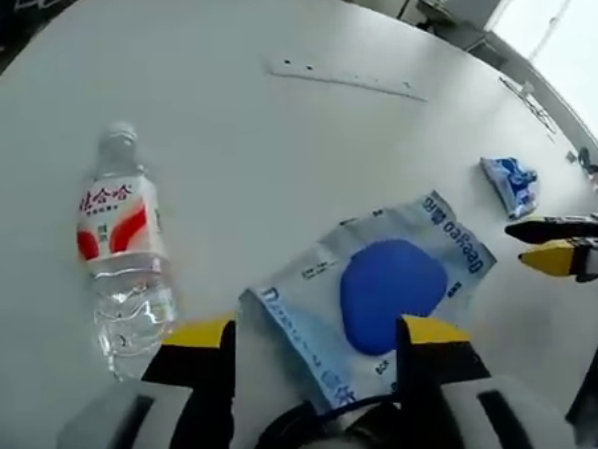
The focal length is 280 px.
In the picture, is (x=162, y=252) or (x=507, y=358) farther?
(x=507, y=358)

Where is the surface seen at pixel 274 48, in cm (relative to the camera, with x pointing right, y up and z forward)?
(-4.1, 26.7, 36.4)

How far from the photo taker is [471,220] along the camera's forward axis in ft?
0.935

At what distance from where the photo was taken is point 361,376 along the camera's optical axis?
0.513 ft

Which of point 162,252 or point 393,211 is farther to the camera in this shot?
point 393,211

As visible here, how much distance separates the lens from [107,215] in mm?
119

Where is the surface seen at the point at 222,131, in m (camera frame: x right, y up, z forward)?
(-0.072, 0.085, 0.245)

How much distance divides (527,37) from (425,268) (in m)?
2.805

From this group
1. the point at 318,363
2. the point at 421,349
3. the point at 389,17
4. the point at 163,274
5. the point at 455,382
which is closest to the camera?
the point at 455,382

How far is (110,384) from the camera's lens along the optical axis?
0.387 feet

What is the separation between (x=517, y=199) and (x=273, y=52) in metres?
0.434

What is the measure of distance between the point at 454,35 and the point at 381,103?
4.933ft

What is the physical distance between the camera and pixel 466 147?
1.239 ft

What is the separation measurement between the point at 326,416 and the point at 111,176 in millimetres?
178

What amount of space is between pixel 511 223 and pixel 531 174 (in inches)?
5.18

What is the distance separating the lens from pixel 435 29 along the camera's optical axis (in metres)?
2.087

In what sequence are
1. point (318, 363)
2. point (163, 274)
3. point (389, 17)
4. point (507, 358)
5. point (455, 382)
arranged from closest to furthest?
point (455, 382)
point (163, 274)
point (318, 363)
point (507, 358)
point (389, 17)

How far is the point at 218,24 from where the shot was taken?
0.370 m

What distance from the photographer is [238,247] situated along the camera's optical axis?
0.635 ft

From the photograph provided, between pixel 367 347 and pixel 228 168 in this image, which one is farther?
pixel 228 168

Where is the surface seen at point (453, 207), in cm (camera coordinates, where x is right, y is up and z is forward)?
(17.7, 1.7, 28.7)

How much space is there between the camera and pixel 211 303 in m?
0.168

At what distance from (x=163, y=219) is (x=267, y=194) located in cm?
8.6
